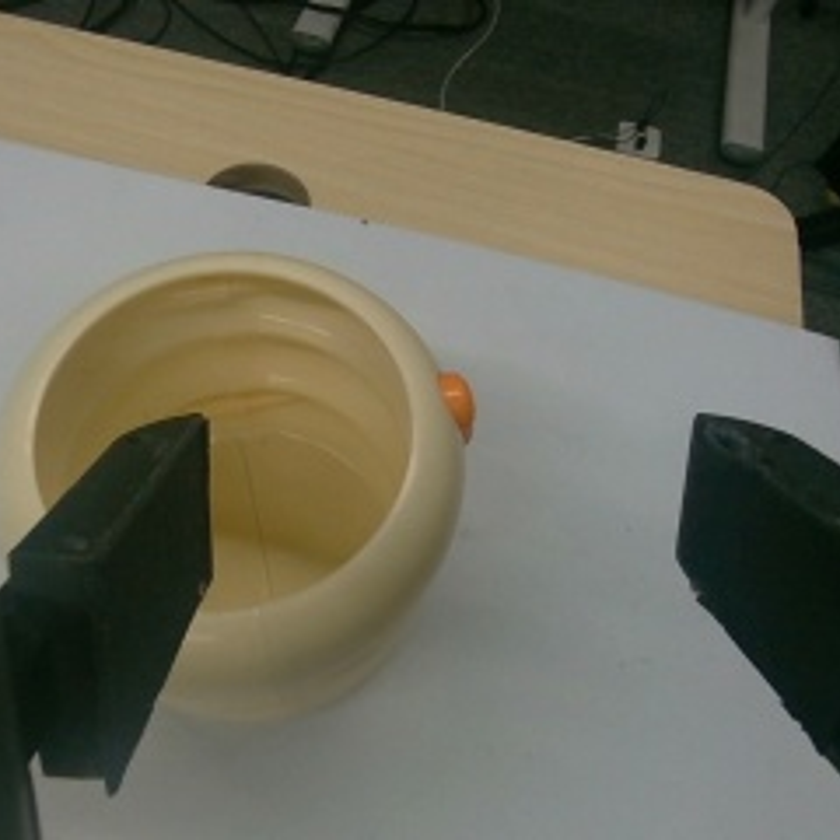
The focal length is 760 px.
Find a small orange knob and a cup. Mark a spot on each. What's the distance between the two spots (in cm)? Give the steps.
Small orange knob: at (456, 393), depth ≈ 17.2 cm
Cup: at (246, 341), depth ≈ 19.9 cm
Difference in the image plane ≈ 5.4 cm
Depth difference = 19.9 - 17.2 = 2.7 cm
Straight-line distance = √(difference in the image plane² + depth difference²) = √(5.4² + 2.7²) = 6.0 cm
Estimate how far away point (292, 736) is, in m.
0.222
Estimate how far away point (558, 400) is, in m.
0.278
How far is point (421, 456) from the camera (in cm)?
15.8
